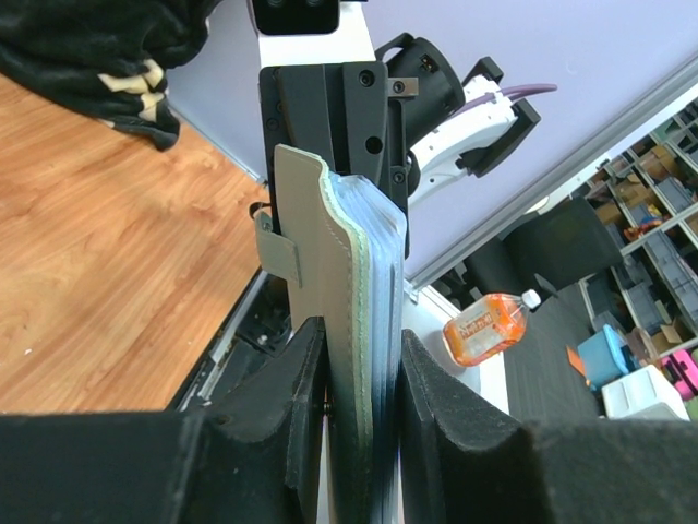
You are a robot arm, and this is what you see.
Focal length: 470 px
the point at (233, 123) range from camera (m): 0.904
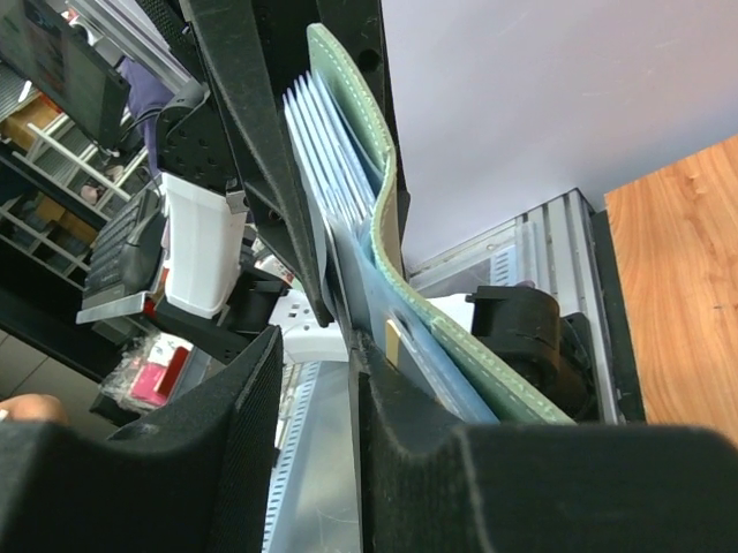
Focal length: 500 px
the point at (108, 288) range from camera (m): 0.649
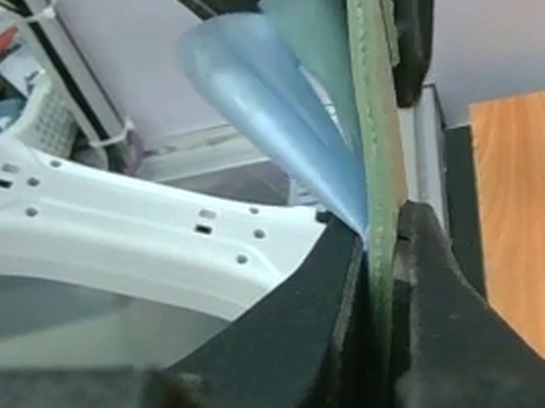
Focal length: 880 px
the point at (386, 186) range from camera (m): 0.131
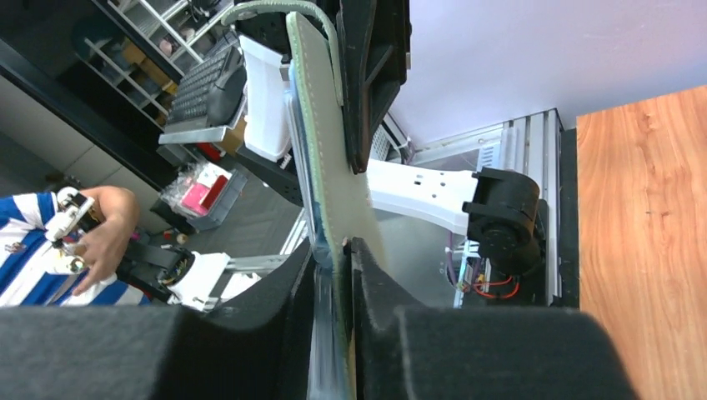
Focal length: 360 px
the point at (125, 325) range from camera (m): 0.032
